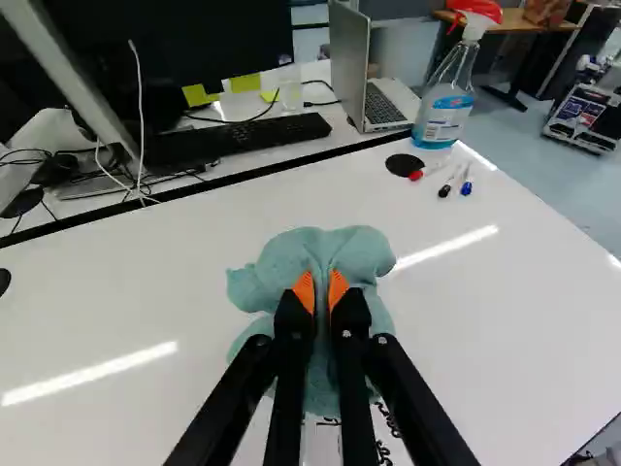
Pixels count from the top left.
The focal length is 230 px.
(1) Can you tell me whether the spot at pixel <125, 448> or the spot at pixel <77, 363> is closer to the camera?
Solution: the spot at pixel <125, 448>
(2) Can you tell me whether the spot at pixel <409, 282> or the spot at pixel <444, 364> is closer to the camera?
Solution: the spot at pixel <444, 364>
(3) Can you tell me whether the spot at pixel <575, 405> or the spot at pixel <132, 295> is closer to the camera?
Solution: the spot at pixel <575, 405>
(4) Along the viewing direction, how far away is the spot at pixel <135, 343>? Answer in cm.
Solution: 31.4 centimetres
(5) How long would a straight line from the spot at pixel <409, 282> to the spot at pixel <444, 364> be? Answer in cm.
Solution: 11.7 centimetres
